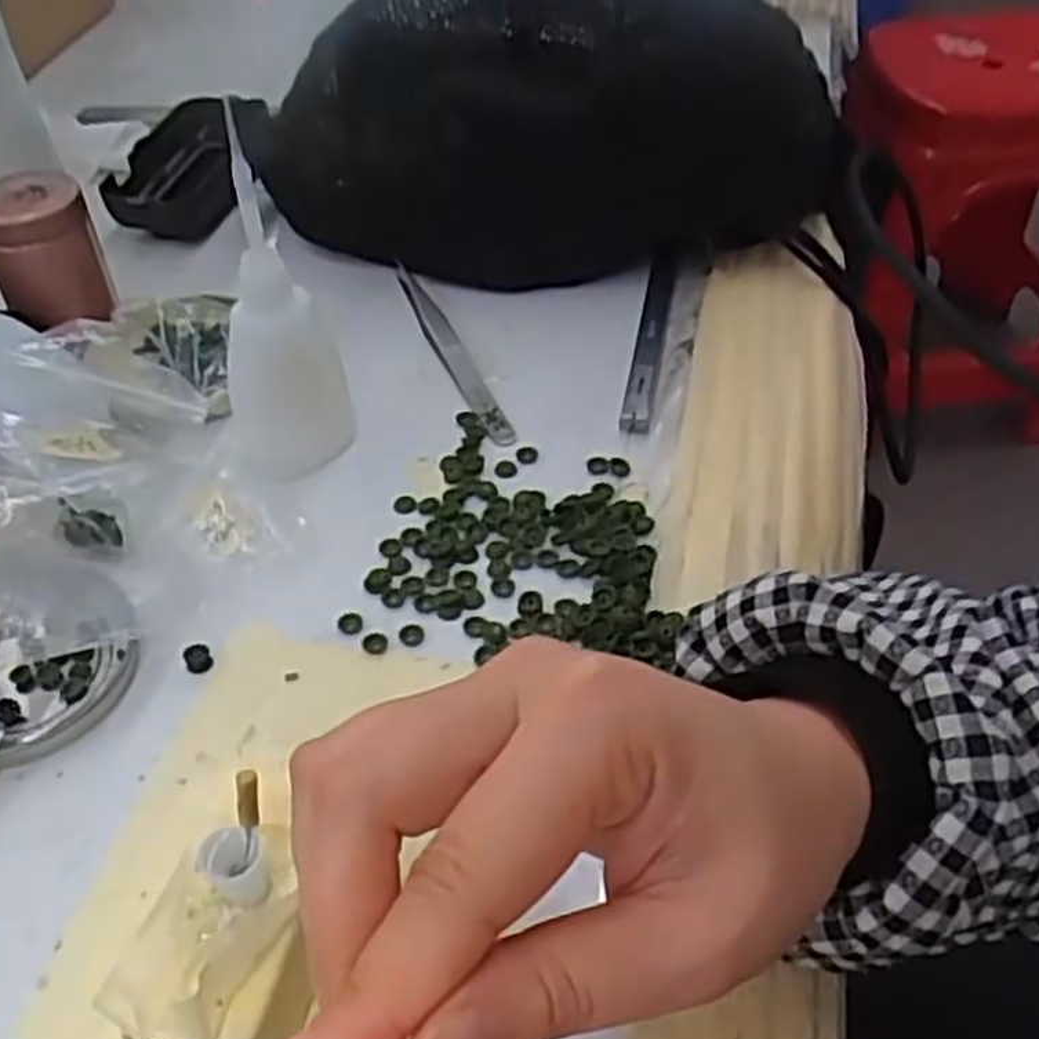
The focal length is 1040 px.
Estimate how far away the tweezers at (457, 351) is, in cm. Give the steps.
Opposite edges: (397, 265), (509, 446)
Actual span across the view ~ 9.0 cm
Span in pixels = sqrt((509 - 397)**2 + (446 - 265)**2) = 213 px
Depth = focal length * actual span / span in pixels = 1040 * 9.0 / 213 = 43.9 cm
